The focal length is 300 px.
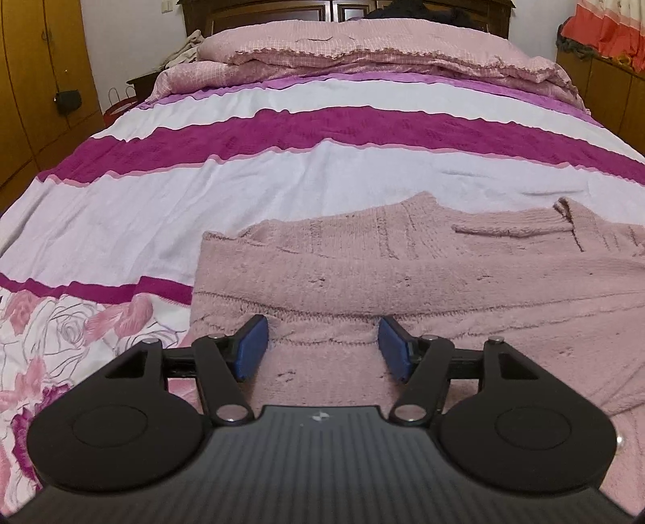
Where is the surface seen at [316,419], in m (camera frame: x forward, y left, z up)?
(0.059, 0.001, -0.036)

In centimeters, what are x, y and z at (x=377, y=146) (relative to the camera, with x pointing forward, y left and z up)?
(34.3, -6.6, 12.9)

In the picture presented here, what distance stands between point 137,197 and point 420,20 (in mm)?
1445

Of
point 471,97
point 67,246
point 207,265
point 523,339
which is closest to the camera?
point 523,339

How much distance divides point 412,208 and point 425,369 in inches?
6.65

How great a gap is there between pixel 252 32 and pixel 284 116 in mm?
869

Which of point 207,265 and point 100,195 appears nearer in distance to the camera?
point 207,265

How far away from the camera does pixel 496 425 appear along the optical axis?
0.050 meters

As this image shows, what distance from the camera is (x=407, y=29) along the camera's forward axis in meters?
1.010

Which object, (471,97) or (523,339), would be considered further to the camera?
(471,97)

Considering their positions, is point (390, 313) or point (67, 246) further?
point (67, 246)

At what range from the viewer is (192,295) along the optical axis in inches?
6.79

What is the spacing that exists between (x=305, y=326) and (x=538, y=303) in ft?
0.499

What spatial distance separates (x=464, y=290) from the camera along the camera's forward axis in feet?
0.565

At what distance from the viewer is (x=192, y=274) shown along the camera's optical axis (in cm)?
19.4

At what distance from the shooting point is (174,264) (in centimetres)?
19.8

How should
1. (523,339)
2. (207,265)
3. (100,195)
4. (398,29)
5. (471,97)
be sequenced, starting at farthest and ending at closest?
(398,29) > (471,97) > (100,195) > (207,265) > (523,339)

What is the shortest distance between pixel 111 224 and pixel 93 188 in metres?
0.130

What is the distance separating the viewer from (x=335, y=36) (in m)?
0.938

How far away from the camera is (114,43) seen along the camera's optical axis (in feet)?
4.658

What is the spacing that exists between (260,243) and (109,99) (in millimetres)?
2524

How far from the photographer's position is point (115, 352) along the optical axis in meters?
0.150

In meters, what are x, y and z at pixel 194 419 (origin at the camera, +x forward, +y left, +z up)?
(0.054, 0.028, -0.036)
